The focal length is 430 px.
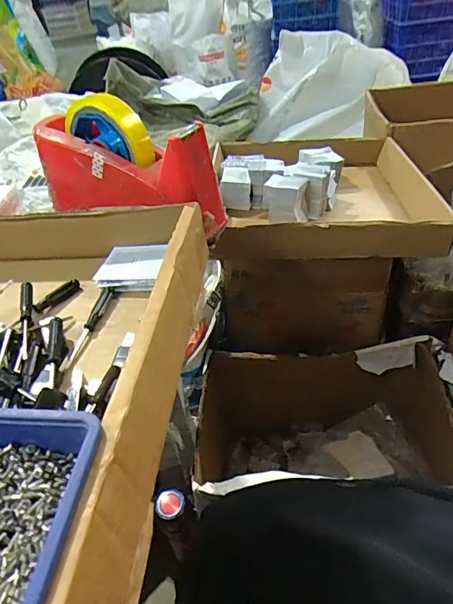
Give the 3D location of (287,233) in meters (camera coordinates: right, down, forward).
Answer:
(0.087, -0.098, 0.618)

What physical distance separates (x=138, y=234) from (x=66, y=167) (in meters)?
0.11

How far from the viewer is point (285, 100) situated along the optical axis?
126.0 centimetres

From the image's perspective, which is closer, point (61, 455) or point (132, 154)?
point (61, 455)

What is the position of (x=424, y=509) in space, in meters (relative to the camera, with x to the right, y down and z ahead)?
(0.177, 0.186, 0.386)

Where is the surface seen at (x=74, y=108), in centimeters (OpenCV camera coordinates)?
(-14.6, -18.6, 41.5)

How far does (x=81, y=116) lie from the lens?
1.355ft

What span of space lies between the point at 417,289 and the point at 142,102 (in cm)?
94.5

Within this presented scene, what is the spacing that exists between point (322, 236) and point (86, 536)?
0.51 metres

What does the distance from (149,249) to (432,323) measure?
61.8cm

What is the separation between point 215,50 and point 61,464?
262.7 cm

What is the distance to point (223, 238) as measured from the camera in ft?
2.08

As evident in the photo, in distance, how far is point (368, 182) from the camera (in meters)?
0.86

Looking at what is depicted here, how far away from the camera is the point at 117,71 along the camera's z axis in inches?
48.28

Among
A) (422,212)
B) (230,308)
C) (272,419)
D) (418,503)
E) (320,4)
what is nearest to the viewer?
(418,503)

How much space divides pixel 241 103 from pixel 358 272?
0.78 meters

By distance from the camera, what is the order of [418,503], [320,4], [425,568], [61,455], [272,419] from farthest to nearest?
[320,4] → [272,419] → [418,503] → [425,568] → [61,455]

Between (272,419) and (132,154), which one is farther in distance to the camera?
(272,419)

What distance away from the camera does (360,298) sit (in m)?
0.78

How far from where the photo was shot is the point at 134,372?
23.6 cm

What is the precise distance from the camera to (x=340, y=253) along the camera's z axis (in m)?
0.63

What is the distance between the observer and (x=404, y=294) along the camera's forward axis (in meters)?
0.77

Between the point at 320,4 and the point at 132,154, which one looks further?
the point at 320,4
